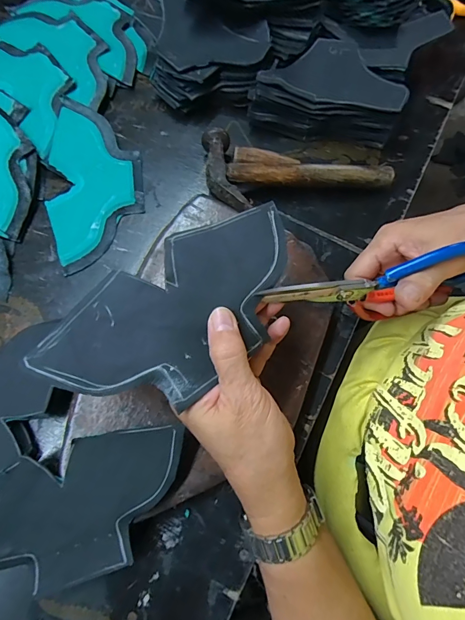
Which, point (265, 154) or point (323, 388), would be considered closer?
point (323, 388)

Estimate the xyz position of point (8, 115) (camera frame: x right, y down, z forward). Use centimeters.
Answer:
(-22.9, -19.9, 36.3)

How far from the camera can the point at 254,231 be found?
24.6 cm

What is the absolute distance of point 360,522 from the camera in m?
0.287

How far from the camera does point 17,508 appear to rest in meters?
0.256

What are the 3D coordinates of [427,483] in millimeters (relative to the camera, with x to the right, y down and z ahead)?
(105, 94, 192)

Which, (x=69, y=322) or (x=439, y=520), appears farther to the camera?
(x=69, y=322)

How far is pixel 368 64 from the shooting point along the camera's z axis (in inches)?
14.53

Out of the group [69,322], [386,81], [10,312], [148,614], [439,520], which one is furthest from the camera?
[386,81]

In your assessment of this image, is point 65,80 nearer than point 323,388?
No

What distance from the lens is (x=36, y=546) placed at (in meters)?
0.252

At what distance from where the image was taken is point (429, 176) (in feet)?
4.089

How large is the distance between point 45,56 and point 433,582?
0.552 metres

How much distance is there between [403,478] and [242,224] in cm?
19.0

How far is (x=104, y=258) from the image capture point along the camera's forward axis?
343mm

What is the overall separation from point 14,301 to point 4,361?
63 mm

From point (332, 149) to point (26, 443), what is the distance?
1.329ft

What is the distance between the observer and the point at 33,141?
363 millimetres

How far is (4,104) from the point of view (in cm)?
36.4

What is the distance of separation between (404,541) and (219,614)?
6.13 inches

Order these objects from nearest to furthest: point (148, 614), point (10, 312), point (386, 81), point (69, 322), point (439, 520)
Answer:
point (439, 520)
point (69, 322)
point (148, 614)
point (10, 312)
point (386, 81)

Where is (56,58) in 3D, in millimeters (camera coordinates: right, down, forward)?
(-194, -276, 391)

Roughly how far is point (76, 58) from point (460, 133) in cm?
136.9
